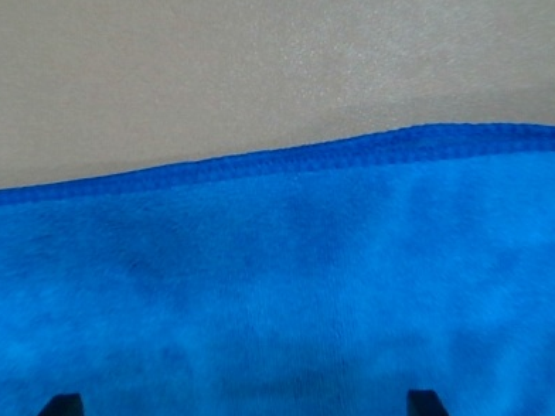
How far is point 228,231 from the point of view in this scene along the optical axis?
183mm

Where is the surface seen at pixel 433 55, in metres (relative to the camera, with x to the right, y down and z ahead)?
(0.051, -0.050, 0.177)

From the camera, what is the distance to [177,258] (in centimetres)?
18.5

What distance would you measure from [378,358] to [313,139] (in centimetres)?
7.7

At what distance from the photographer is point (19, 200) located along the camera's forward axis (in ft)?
0.61

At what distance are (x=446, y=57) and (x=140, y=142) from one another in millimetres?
105

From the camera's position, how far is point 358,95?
7.07 inches

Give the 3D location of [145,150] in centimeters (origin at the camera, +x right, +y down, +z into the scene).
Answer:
(-4.4, -1.9, 18.4)

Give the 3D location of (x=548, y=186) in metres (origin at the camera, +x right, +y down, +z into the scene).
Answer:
(0.088, -0.007, 0.176)

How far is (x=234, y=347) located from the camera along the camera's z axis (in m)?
0.19

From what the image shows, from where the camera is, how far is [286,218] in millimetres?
182

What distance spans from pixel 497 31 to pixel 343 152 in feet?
0.21

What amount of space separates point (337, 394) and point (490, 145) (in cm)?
9.8

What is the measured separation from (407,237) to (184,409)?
97 mm

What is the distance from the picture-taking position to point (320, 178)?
180mm

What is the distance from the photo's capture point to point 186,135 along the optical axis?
0.18 metres

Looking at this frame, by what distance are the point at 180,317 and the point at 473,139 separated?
114 millimetres

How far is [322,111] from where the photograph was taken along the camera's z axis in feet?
0.59
